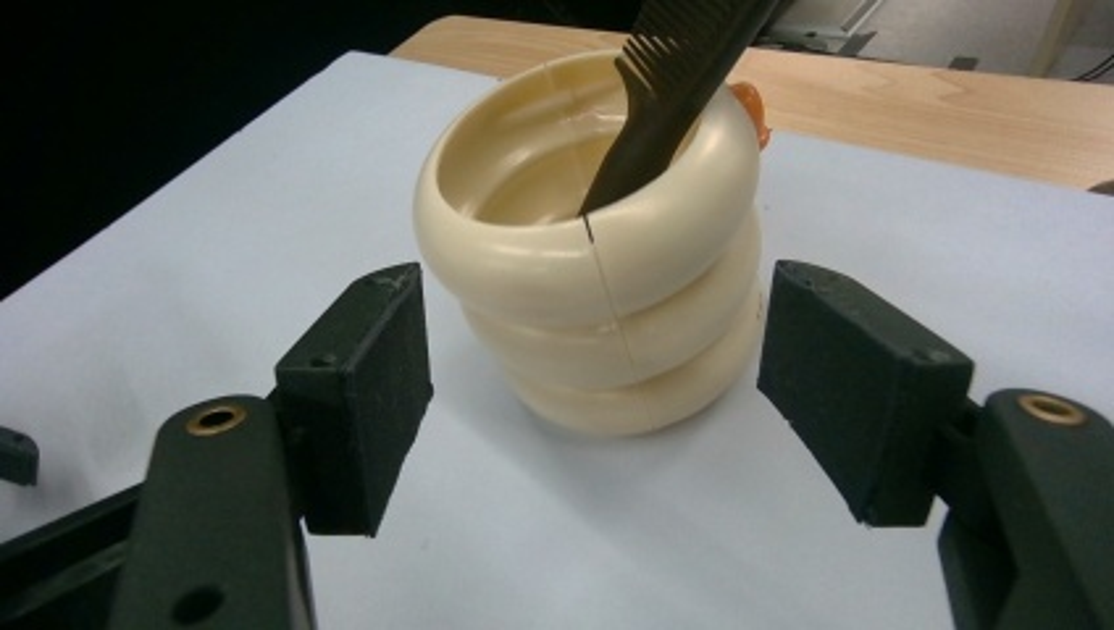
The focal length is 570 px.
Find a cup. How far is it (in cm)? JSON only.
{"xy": [608, 295], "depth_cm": 14.2}
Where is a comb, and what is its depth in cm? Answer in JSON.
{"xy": [689, 38], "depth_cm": 14.2}
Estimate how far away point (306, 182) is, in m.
0.389
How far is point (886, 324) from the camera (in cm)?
8.1
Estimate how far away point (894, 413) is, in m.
0.074
